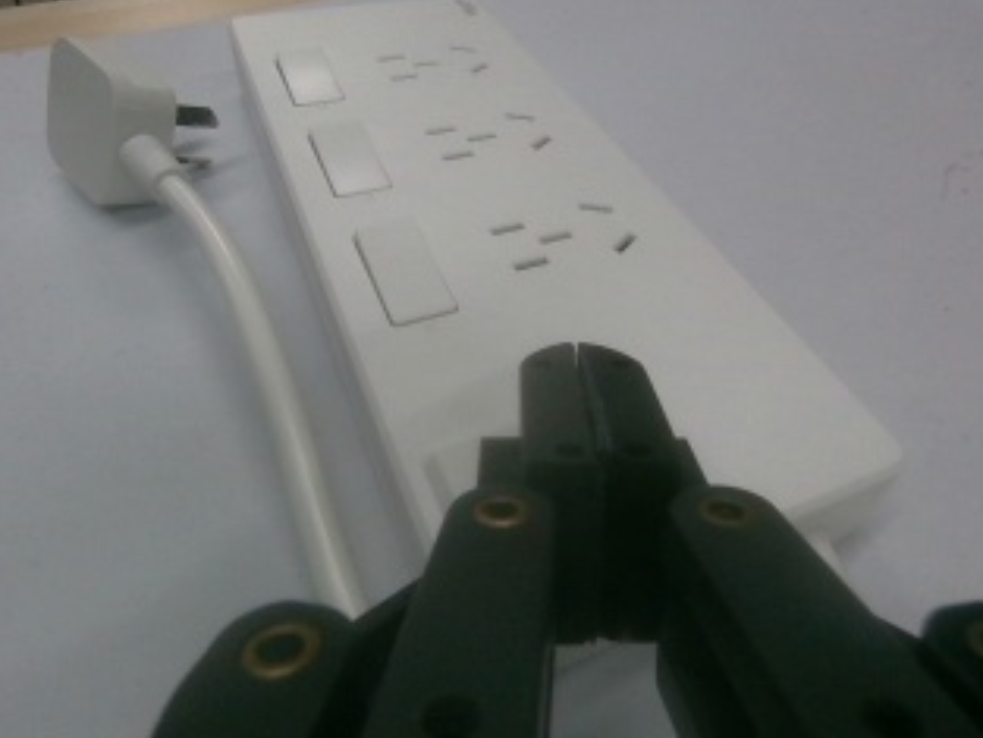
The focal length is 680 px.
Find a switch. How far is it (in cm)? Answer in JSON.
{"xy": [403, 274], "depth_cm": 14.3}
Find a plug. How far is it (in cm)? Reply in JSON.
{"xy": [114, 105], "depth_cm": 16.8}
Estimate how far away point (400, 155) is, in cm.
17.3
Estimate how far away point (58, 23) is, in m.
0.293
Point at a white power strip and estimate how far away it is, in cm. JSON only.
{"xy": [500, 246], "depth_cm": 15.2}
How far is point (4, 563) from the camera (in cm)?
12.3
